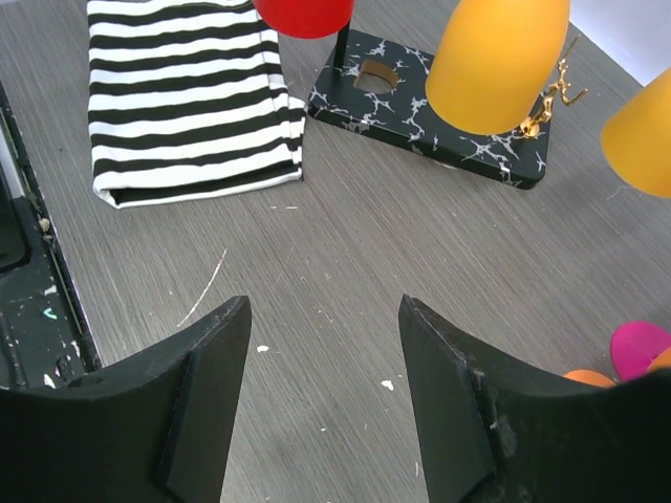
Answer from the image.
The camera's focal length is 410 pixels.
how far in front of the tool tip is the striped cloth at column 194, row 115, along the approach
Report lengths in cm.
Still 30.1 centimetres.

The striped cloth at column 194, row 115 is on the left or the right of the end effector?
I'm going with left.

